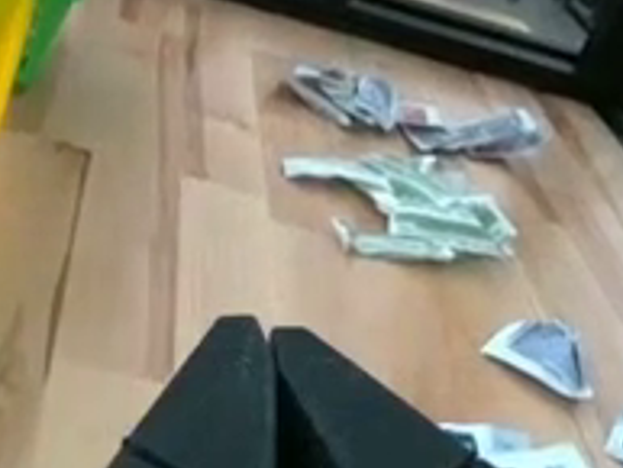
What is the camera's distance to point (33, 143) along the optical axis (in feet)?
1.56

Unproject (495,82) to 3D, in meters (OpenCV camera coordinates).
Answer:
(0.130, -0.111, 0.778)

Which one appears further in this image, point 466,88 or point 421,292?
point 466,88

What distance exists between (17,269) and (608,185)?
0.41 meters

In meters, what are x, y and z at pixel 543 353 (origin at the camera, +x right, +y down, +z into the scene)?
(0.100, 0.052, 0.481)

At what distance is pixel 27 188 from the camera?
1.458ft

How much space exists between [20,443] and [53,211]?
0.450 feet

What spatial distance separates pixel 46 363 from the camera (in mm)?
361

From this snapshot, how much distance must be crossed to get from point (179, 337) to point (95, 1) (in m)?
0.31

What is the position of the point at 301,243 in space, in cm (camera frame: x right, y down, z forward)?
(-0.6, 0.4, 49.1)

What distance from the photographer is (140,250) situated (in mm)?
438

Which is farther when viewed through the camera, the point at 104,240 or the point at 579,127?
the point at 579,127

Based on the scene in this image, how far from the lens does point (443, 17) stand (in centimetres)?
79.9

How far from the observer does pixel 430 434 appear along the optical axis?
82 mm

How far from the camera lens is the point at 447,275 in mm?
515

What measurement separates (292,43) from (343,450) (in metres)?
0.63

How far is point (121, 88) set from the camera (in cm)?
55.5

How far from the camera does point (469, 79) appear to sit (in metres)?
0.77

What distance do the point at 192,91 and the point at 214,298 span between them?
187 millimetres

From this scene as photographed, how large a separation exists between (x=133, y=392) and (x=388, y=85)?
362 millimetres
